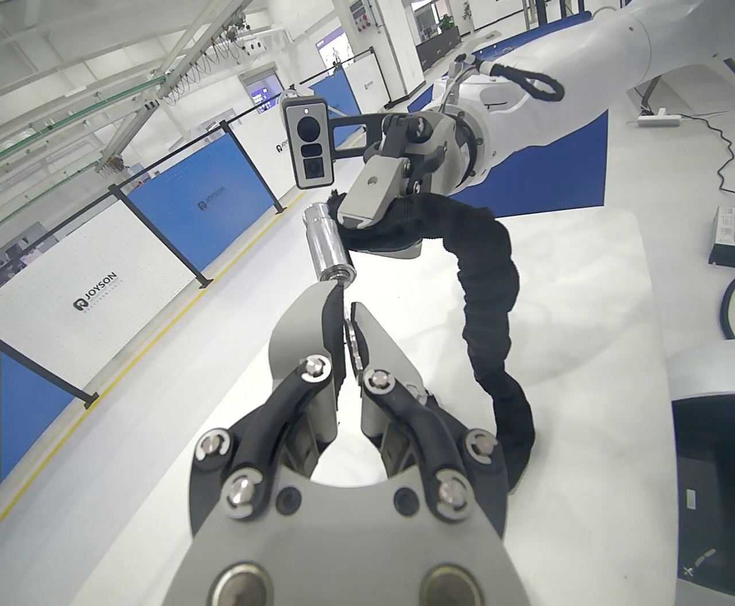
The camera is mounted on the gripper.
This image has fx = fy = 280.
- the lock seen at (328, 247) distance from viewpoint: 137 millimeters
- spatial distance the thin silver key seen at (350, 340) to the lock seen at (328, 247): 49 millimeters
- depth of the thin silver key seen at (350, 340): 118 millimeters
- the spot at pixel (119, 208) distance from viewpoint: 2400 millimeters
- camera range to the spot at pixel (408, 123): 148 millimeters
